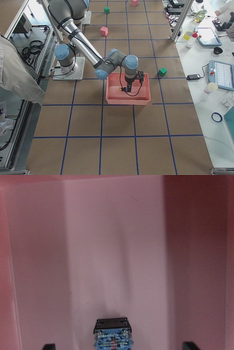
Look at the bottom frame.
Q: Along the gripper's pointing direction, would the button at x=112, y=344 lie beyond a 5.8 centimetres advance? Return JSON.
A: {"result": false}
